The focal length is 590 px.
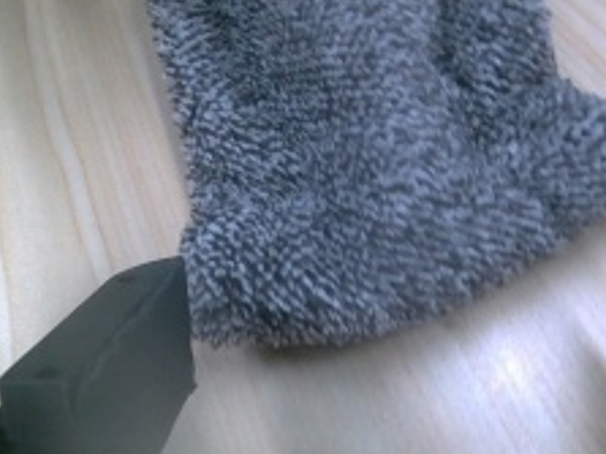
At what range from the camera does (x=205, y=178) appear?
0.11 meters

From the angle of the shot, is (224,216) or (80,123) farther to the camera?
(80,123)

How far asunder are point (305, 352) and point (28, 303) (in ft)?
0.22

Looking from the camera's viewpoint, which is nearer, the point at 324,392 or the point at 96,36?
the point at 324,392

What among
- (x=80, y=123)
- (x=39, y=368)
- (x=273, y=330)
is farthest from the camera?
(x=80, y=123)

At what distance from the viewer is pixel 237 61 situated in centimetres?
12.4

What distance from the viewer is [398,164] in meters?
0.10

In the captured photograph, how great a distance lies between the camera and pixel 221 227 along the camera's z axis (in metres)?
0.10

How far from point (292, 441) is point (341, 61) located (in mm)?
75

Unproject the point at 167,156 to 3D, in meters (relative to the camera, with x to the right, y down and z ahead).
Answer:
(-0.034, -0.018, 0.157)

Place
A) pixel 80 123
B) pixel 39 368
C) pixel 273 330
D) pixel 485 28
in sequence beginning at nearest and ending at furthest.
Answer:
1. pixel 39 368
2. pixel 273 330
3. pixel 485 28
4. pixel 80 123

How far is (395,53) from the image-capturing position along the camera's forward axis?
0.11 metres

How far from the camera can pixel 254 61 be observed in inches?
4.83

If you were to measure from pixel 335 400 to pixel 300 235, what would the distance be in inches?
1.60

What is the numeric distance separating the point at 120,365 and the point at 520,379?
3.09 inches

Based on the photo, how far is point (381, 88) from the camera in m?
0.11

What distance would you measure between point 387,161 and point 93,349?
56 mm

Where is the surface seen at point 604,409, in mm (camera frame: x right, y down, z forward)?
(58, 35, 106)

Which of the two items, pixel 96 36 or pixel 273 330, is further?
pixel 96 36

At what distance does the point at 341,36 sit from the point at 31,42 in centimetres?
11.7

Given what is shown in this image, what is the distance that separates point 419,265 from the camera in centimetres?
9.1

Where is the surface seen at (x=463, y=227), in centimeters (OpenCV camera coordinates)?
(2.6, 0.0, 9.3)

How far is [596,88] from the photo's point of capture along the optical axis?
0.14 meters
